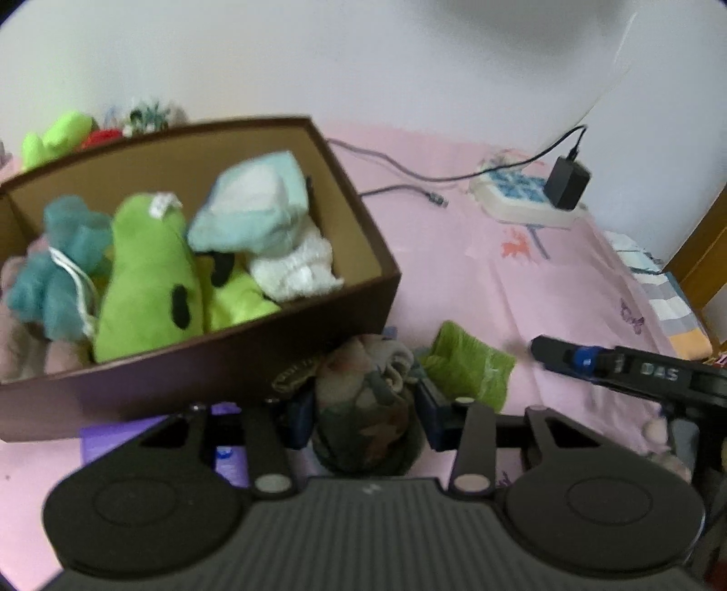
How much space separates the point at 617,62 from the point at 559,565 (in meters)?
0.77

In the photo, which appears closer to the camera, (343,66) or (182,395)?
(182,395)

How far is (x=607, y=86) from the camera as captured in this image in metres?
0.45

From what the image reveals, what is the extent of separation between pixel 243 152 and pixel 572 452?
30.2cm

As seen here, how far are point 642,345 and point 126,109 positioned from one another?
2.437 ft

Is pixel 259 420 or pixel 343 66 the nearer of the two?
pixel 259 420

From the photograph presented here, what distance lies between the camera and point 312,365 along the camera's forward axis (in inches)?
6.80

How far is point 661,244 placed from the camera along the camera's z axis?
910 millimetres

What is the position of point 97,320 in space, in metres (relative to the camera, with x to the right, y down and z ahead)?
(-0.157, 0.011, 0.144)

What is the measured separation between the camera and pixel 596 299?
13.72 inches

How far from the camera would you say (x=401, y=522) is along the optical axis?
0.162 feet

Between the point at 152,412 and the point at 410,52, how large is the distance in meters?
0.53

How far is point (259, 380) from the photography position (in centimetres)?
15.8

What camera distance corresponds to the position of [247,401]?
0.557ft

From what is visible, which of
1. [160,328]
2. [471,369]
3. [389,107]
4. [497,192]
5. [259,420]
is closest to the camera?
[259,420]

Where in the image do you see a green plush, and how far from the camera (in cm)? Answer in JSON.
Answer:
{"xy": [145, 282], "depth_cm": 15.5}

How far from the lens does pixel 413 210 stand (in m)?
0.38

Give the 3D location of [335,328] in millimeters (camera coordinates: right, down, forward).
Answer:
(-18, 12, 156)

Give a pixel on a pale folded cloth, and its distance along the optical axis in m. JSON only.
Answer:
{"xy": [259, 204], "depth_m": 0.202}
